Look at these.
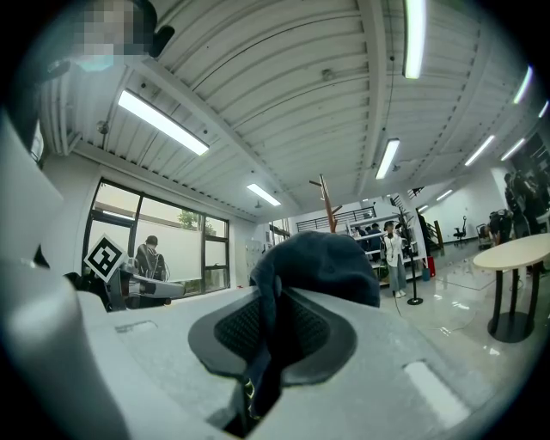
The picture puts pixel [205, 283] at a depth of 2.87 m.
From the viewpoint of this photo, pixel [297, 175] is 2.68 m away.
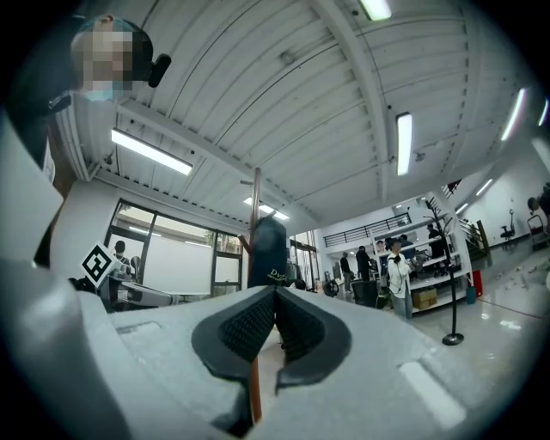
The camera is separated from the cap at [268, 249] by 0.39 m.
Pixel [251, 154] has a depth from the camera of 1.75 m.
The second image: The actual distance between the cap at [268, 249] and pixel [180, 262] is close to 3.26 m.
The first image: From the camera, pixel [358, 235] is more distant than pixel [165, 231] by 0.73 m.
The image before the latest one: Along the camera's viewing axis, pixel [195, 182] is 2.49 m out.
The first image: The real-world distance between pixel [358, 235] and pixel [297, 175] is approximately 2.17 m.
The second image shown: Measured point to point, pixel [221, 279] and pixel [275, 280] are 3.50 m apart.
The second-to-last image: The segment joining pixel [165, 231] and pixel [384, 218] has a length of 5.54 m.
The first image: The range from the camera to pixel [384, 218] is 3.09 m.
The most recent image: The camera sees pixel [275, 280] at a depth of 0.37 m.
